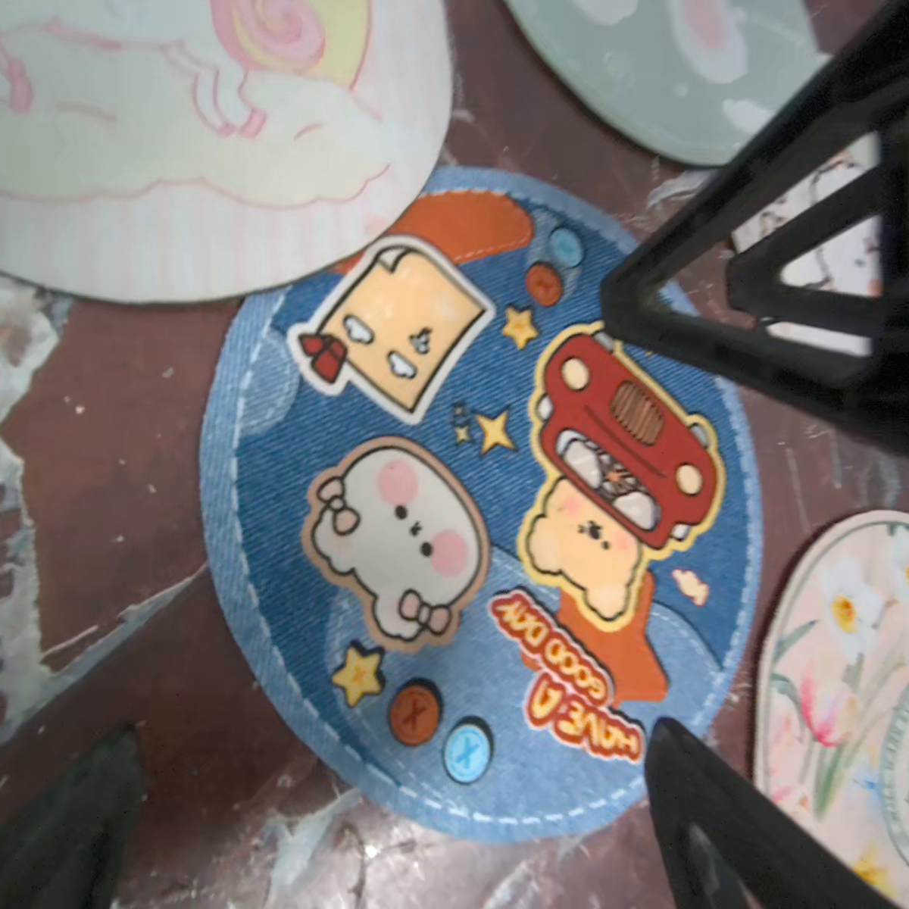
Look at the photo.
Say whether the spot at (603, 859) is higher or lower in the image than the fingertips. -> Lower.
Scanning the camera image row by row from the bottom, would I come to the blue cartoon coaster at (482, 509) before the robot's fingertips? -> No.
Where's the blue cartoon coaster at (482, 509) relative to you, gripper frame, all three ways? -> 2.5 centimeters to the right / 1.0 centimeters up / 5.9 centimeters forward.
